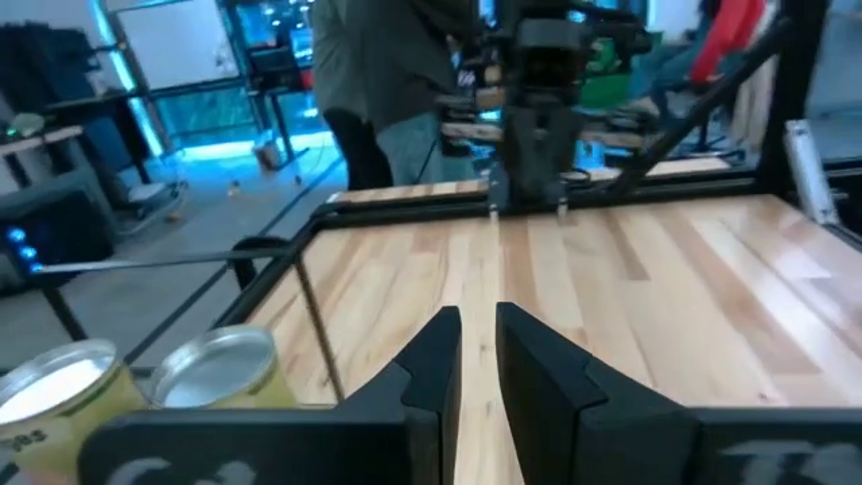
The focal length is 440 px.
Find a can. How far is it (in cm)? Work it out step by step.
Position in the image: (220, 372)
Opposite edges: (159, 367), (279, 367)
Apparent size = 279 - 159 = 120 px
Physical size ~ 6.7 cm
Depth = focal length * physical size / apparent size = 440 * 6.7 / 120 = 24.6 cm
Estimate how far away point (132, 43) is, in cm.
428.2
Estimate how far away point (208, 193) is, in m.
4.196
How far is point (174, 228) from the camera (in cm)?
351.1
